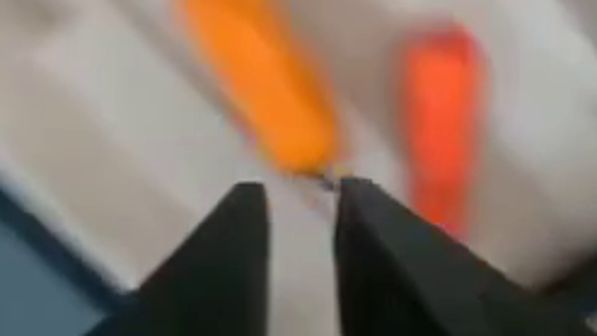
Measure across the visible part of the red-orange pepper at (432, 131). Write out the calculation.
True span ≈ 3.0 cm
Opposite edges: (402, 131), (477, 131)
Apparent span = 477 − 402 = 75 px
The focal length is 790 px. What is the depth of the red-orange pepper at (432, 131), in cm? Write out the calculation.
Distance = focal length × true span ÷ apparent span = 790 × 3.0 ÷ 75 = 31.6 cm
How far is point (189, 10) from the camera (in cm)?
29.6
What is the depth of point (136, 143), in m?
0.350
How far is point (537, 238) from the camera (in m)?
0.359
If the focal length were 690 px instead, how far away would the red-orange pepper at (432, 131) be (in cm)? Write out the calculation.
Distance = focal length × true span ÷ apparent span = 690 × 3.0 ÷ 75 = 27.6 cm
